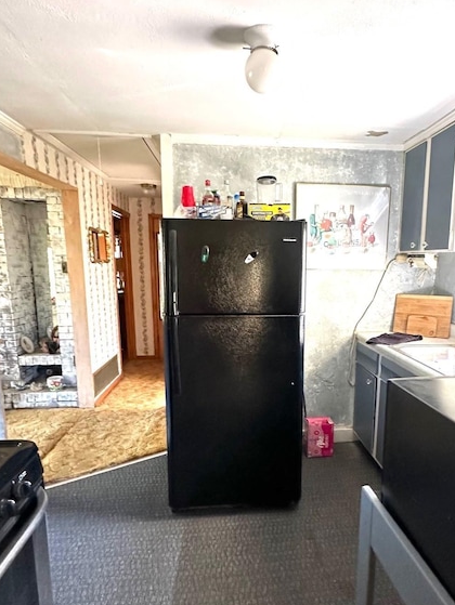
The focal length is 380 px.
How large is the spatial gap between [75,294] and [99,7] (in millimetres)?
2665

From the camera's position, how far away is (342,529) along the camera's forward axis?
2021 millimetres

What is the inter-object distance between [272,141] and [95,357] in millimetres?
2696

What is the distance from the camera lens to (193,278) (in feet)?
6.81

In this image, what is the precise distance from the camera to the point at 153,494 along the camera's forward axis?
2.48 meters

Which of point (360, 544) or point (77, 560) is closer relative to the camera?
point (360, 544)

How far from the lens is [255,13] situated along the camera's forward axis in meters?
1.47

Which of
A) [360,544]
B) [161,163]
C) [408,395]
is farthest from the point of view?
[161,163]

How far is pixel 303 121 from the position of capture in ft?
8.09

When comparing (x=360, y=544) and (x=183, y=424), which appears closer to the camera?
(x=360, y=544)

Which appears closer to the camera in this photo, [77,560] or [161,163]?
[77,560]

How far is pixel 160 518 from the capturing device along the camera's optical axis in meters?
2.23

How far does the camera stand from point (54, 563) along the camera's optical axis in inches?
76.2

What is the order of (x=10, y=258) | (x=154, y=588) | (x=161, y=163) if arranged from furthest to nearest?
1. (x=10, y=258)
2. (x=161, y=163)
3. (x=154, y=588)

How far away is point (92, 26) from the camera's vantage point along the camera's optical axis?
162cm

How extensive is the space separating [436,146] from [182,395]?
221cm

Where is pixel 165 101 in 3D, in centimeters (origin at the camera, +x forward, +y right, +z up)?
(228, -34, 113)

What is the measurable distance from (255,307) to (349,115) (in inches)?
52.3

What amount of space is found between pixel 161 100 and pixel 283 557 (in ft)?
8.35

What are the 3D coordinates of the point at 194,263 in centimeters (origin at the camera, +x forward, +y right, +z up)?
(207, -16, 20)

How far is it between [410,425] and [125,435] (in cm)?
291

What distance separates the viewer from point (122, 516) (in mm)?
2273

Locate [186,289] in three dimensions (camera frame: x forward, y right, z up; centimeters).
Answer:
(208, -20, 6)
